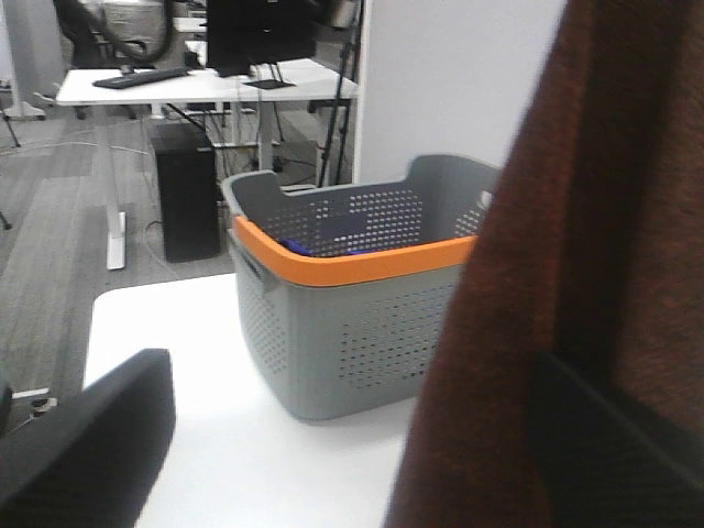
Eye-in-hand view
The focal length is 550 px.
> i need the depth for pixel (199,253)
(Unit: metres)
Estimated at 1.960 m.
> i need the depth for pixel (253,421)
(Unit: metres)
Estimated at 0.439 m.
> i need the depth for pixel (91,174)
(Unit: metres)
Estimated at 2.451 m.
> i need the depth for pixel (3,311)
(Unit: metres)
Estimated at 1.714 m.
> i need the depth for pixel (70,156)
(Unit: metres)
Estimated at 2.598 m.
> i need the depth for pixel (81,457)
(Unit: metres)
Estimated at 0.082 m.
